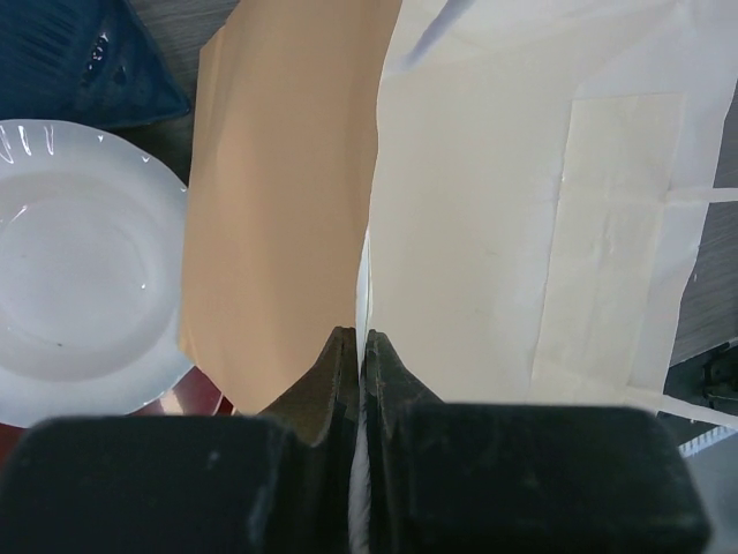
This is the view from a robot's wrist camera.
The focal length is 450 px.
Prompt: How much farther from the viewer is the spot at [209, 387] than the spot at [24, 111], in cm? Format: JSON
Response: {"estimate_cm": 6.8}

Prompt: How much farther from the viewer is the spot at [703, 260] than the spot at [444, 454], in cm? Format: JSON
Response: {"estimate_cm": 48.1}

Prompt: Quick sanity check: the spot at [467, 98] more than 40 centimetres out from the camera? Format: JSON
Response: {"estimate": false}

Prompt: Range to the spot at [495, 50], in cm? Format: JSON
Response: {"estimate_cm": 29.1}

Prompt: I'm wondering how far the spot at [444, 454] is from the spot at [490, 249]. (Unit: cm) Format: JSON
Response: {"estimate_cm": 30.0}

